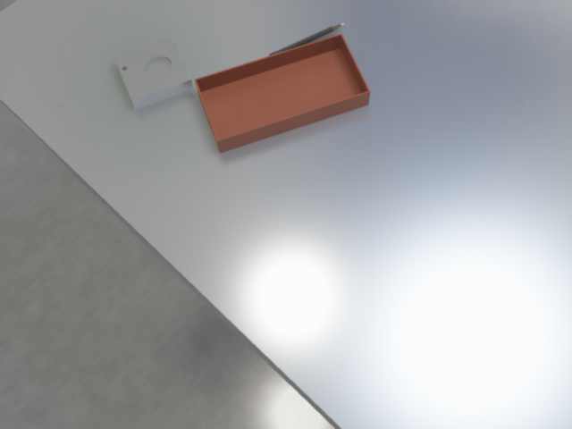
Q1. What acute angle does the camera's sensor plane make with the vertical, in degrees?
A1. 66

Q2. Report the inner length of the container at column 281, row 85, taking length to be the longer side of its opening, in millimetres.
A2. 210

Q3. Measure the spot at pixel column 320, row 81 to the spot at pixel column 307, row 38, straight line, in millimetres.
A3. 72

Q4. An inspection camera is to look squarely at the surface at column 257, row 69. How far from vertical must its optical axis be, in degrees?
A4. 89

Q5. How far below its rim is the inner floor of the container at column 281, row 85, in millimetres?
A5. 30

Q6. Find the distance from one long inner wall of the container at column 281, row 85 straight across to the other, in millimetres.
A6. 99

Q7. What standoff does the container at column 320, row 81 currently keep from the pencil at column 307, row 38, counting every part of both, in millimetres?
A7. 14

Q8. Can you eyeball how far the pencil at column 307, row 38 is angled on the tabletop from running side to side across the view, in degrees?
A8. 28

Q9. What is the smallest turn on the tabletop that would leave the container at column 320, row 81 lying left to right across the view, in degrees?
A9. 20

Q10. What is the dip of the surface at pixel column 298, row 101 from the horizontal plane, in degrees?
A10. 0

